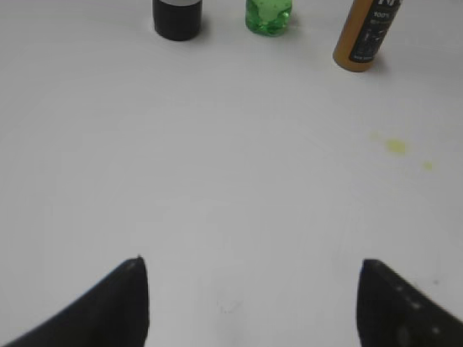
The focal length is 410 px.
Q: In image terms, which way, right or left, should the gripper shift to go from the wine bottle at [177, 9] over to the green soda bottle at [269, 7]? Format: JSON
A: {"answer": "right"}
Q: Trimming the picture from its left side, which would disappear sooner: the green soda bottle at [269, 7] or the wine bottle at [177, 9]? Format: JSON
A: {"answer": "the wine bottle"}
